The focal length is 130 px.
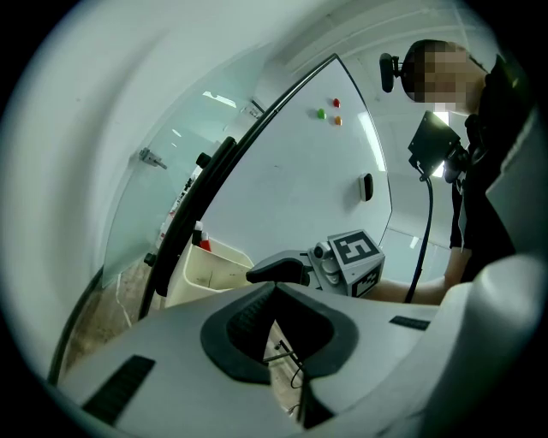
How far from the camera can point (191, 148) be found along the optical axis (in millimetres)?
1078

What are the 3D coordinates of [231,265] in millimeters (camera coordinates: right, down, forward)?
(-68, 77, 198)

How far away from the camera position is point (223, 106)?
1172mm

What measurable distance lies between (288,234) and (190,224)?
216mm

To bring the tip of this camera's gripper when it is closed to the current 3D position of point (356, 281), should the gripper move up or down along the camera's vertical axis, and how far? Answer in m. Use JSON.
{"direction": "down", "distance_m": 0.025}

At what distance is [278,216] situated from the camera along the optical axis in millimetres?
286

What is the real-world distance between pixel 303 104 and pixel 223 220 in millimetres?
319

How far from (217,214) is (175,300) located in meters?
0.15

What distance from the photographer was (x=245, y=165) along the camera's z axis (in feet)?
0.73

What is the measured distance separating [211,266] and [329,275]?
175 millimetres

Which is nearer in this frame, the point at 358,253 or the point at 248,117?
the point at 358,253

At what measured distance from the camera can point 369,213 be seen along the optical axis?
1.857ft

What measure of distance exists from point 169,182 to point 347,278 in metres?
1.45

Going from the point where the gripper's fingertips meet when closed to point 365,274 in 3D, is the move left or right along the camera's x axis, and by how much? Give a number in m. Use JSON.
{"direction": "right", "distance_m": 0.106}

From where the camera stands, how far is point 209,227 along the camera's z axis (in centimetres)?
21.7

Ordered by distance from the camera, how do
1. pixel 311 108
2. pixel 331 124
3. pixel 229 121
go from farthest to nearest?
pixel 229 121, pixel 331 124, pixel 311 108

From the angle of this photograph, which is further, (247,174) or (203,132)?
(203,132)

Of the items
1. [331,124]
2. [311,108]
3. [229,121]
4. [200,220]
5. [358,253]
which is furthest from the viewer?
[229,121]

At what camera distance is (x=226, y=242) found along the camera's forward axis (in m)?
0.24

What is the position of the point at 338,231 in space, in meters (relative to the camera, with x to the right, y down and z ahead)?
(0.234, 0.047, 0.436)

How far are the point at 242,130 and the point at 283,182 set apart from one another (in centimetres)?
167.5

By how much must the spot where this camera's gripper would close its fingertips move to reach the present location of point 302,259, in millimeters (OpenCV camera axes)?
(41, 17, 101)

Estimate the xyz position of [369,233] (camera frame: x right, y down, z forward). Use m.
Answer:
(0.547, 0.085, 0.637)

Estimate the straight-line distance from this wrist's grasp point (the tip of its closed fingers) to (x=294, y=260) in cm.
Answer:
10.5

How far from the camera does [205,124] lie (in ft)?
3.64

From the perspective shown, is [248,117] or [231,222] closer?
[231,222]

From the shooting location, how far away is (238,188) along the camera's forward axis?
0.743ft
